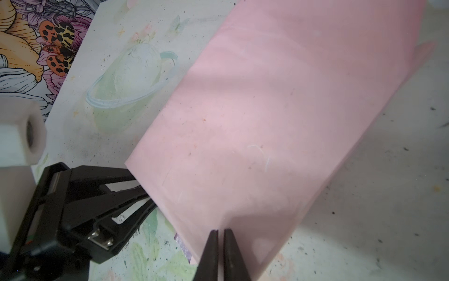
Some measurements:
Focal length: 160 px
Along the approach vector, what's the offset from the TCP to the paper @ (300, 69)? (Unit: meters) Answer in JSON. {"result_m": 0.057}
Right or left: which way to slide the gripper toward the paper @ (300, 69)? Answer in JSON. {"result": "right"}
